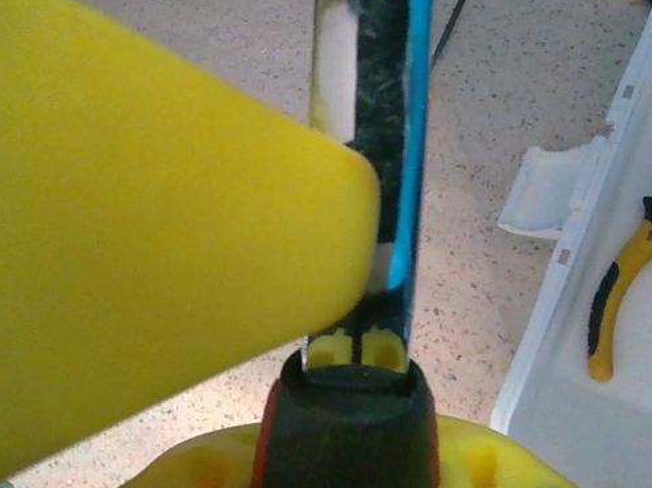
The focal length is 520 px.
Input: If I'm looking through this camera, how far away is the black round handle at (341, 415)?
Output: That's 2.3 inches.
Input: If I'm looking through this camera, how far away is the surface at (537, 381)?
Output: That's 10.7 inches.
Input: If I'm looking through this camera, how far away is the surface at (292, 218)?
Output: That's 1.8 inches.
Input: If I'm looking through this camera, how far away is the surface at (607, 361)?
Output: That's 9.8 inches.
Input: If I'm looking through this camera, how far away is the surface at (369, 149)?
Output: That's 2.1 inches.
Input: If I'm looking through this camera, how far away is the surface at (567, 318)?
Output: That's 10.8 inches.
